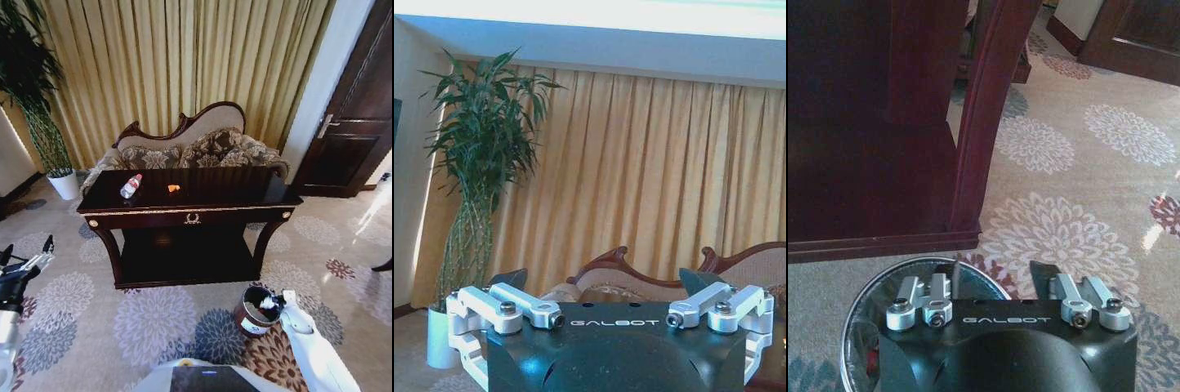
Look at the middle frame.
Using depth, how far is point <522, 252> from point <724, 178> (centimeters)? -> 179.7 cm.
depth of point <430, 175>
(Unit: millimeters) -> 2911 mm.
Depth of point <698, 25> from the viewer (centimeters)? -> 197.5 cm.
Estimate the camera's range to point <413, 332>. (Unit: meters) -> 2.401 m.
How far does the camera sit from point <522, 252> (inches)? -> 108.3 in.
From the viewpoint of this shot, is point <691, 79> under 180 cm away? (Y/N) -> N.
